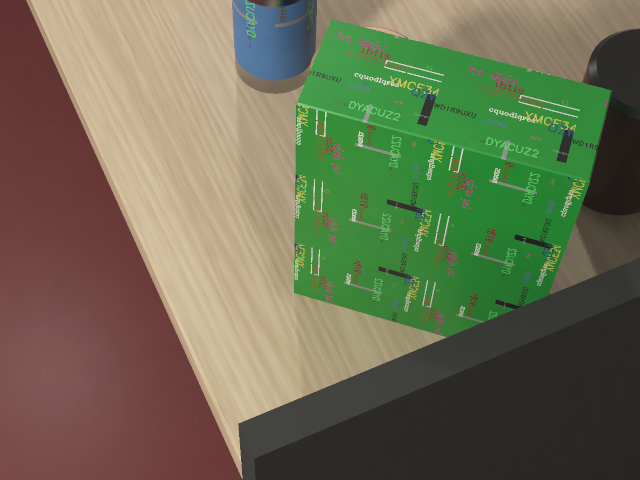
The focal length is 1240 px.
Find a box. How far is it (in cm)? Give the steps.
Pixel: (435, 179)
Endpoints: (296, 154), (573, 224)
Apparent size = sqrt((573 - 296)**2 + (224 - 154)**2) = 286 px
True size ~ 15.0 cm
Distance = focal length * true size / apparent size = 1240 * 15.0 / 286 = 65.0 cm
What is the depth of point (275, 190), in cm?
83.4
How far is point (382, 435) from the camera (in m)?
0.649
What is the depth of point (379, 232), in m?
0.702
